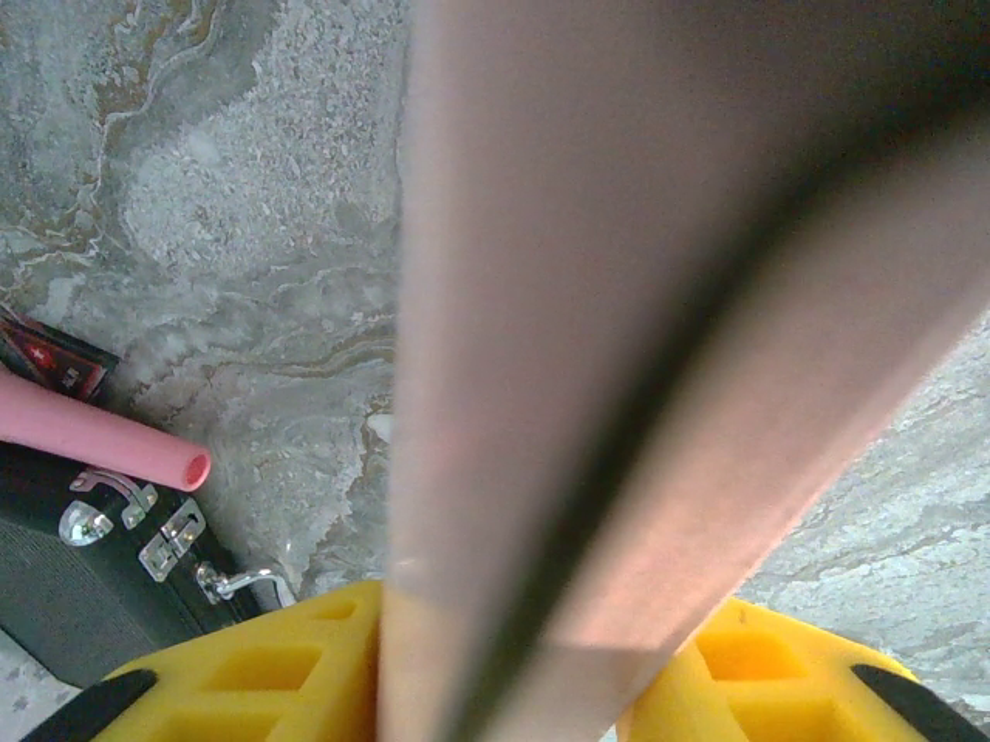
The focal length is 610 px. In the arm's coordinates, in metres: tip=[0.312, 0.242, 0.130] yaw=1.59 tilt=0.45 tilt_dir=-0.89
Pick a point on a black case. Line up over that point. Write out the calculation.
Black case: pixel (109, 602)
Spot straight below the gripper: (640, 248)
Error right in the image ≈ -0.242 m
Error up in the image ≈ -0.215 m
Image right, in the arm's axes = (cos(yaw), sin(yaw)) = (cos(1.59), sin(1.59)) = (-0.019, 1.000)
Image up, in the arm's axes = (-sin(yaw), cos(yaw)) = (-1.000, -0.019)
Move = error right × image right + error up × image up = -0.242 × (-0.019, 1.000) + (-0.215) × (-1.000, -0.019) = (0.220, -0.238) m
Target = tip + move = (0.312, 0.242) + (0.220, -0.238) = (0.532, 0.004) m
Length of the move = √(0.220² + (-0.238)²) = 0.324 m
Lined up already (within 0.02 m)? 0.324 ≥ 0.02, so no
